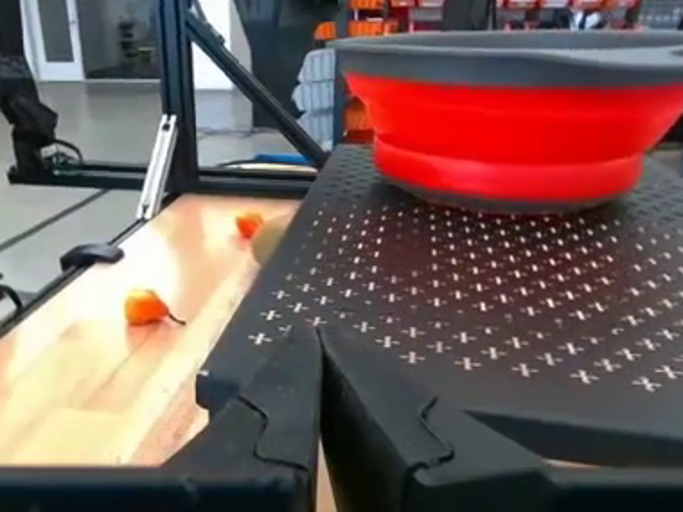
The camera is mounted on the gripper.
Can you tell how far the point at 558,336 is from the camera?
212 mm
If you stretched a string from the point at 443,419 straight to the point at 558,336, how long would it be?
160 mm
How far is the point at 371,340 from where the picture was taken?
205 mm
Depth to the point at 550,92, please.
261 mm
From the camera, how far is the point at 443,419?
67 mm
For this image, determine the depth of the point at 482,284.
249 mm
